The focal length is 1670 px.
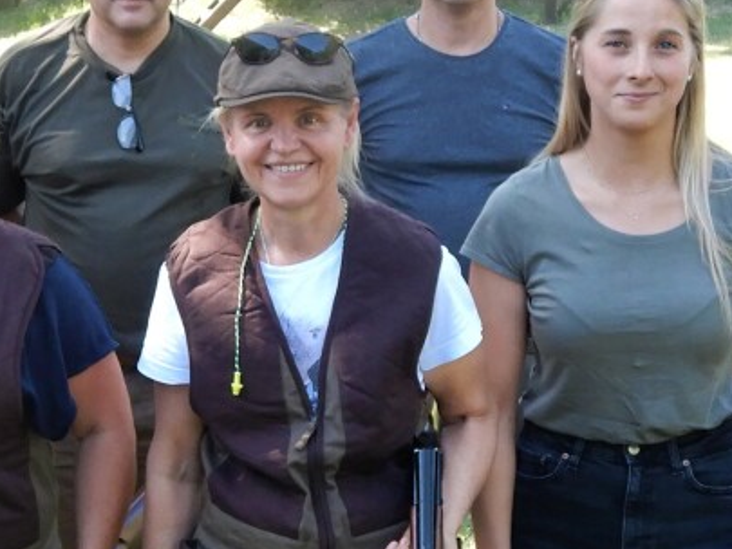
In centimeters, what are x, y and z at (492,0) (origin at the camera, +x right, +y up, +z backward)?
(34, 74, -451)

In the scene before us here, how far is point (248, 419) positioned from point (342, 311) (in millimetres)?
270

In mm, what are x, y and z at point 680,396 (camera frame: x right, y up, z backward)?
(617, -239, -3316)

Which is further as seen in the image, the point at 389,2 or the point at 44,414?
the point at 389,2

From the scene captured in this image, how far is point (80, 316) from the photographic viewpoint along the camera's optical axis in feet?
10.2

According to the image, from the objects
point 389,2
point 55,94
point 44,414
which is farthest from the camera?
point 389,2

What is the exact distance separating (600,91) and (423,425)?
2.49 ft

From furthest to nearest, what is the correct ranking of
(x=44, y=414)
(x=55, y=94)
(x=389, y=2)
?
1. (x=389, y=2)
2. (x=55, y=94)
3. (x=44, y=414)

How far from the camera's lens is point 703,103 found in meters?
3.45

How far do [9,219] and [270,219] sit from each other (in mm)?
1506

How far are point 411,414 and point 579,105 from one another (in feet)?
2.61

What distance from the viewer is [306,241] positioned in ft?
10.5

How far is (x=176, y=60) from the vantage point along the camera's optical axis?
432cm

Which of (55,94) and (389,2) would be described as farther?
(389,2)

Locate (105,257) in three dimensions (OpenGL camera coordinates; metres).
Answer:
(-0.66, 0.04, -4.22)

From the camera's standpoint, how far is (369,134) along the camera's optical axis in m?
4.40

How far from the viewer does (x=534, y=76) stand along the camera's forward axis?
4458mm

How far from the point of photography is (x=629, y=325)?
3.26 m

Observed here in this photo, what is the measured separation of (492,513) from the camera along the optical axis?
333 centimetres

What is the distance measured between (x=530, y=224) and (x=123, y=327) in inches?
54.2

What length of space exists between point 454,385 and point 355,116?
0.58 m

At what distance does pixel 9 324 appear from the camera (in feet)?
9.85
